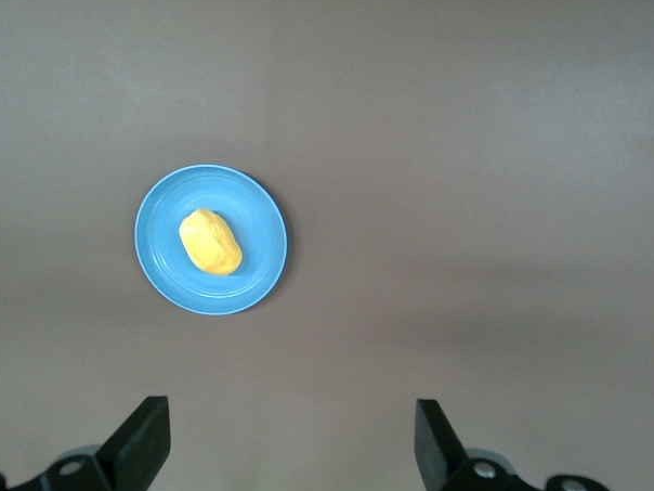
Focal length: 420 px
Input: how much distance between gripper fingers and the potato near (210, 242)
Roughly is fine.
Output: 15 inches
